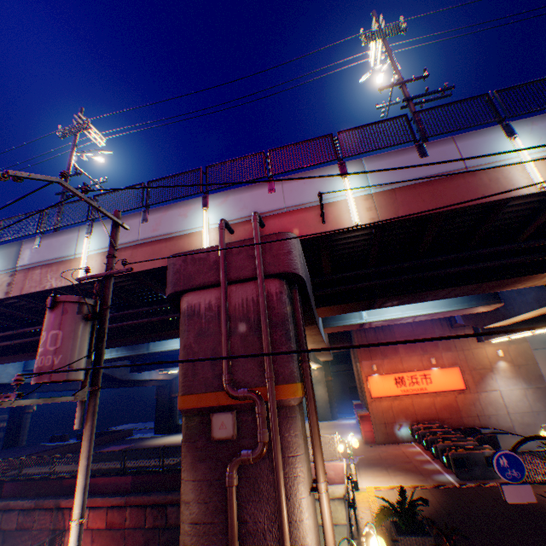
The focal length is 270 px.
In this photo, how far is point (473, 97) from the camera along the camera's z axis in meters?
8.93

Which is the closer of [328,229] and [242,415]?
[242,415]

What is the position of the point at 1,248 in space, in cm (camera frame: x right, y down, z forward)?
(-1173, -105, 1179)

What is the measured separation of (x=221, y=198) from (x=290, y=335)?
5.72 metres

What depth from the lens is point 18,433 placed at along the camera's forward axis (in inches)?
1656

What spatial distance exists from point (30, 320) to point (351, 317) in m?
17.3

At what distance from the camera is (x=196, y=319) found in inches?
307

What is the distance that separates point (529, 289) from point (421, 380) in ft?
36.0

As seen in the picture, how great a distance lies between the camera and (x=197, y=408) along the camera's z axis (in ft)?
22.8

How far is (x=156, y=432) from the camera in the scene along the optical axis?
37406mm

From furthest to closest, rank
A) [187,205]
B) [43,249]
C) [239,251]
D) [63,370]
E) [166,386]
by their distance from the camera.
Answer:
1. [166,386]
2. [43,249]
3. [187,205]
4. [239,251]
5. [63,370]

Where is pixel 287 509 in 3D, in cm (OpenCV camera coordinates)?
(30, 508, 586)

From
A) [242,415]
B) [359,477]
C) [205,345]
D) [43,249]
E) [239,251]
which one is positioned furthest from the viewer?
[359,477]

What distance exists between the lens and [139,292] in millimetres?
12273

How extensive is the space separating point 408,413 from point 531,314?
11.0 m

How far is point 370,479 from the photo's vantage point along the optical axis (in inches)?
534

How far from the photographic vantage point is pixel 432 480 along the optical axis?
12672 mm

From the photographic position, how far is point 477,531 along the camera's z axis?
28.2ft

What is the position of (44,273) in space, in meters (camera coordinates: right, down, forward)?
(-9.00, 0.02, 10.77)

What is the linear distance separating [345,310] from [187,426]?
26.5ft

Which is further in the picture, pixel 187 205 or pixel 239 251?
pixel 187 205

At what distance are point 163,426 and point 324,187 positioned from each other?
1587 inches

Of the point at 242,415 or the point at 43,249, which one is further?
the point at 43,249
